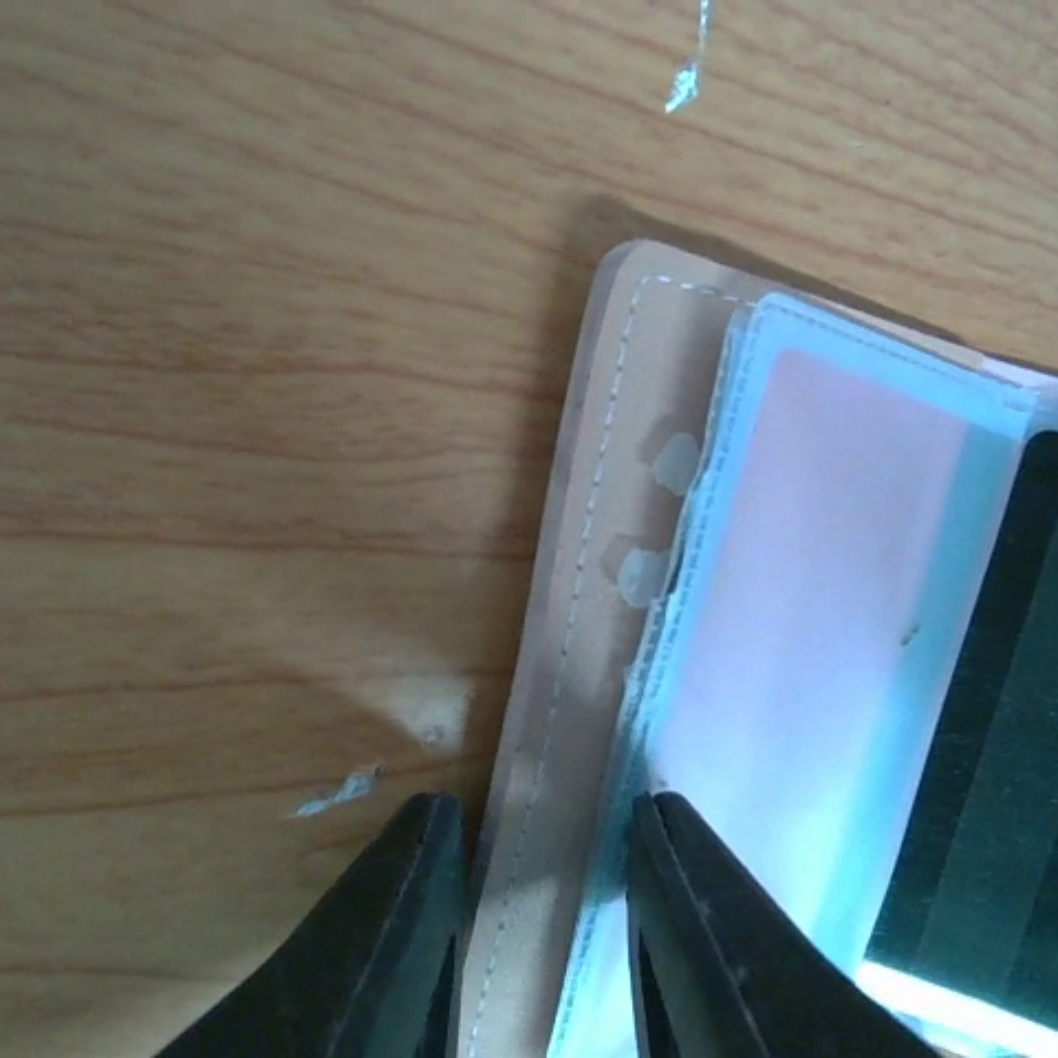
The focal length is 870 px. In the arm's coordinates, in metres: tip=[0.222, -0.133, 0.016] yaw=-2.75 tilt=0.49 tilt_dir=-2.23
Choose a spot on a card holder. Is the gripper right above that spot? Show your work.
Card holder: pixel (560, 664)
Where the gripper would land: (536, 839)
Gap right in the image ≈ 0.003 m
Gap up in the image ≈ 0.020 m
Image right, in the arm's axes = (cos(yaw), sin(yaw)) = (cos(-2.75), sin(-2.75)) = (-0.924, -0.382)
Image up, in the arm's axes = (-sin(yaw), cos(yaw)) = (0.382, -0.924)
Move = gap right × image right + gap up × image up = 0.003 × (-0.924, -0.382) + 0.020 × (0.382, -0.924) = (0.005, -0.020) m
New position = tip + move = (0.222, -0.133) + (0.005, -0.020) = (0.227, -0.153) m
Distance to move = √(0.005² + (-0.020)²) = 0.021 m
Lined up (within 0.02 m)? 0.021 ≥ 0.02, so no
